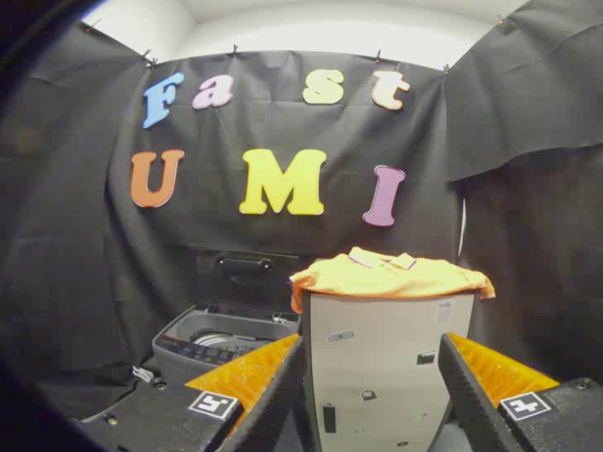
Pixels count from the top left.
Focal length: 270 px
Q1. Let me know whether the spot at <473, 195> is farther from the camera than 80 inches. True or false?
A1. False

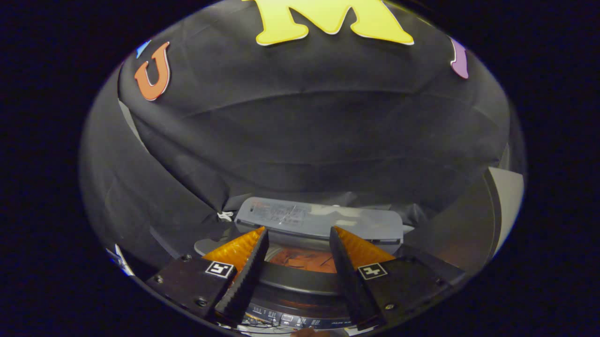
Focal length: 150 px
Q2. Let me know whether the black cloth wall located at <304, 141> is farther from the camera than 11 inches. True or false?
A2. True

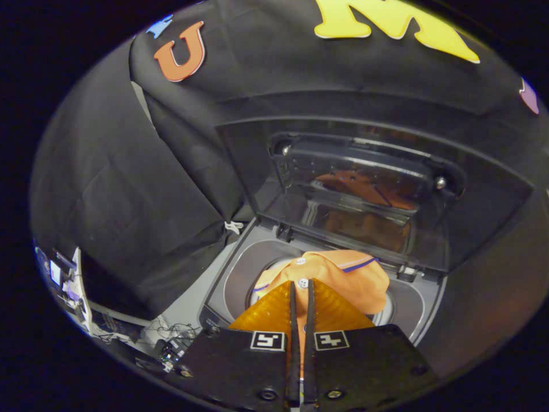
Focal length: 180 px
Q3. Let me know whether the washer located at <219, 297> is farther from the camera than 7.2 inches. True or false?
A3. True

